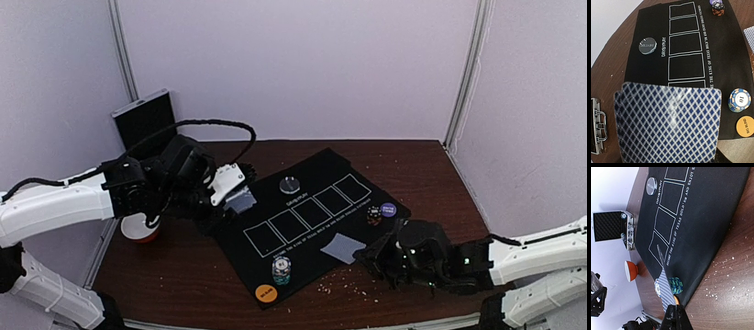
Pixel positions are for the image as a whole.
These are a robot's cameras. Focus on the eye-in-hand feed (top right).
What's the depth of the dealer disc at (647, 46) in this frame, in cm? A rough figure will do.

35 centimetres

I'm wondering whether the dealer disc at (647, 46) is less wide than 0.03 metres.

nope

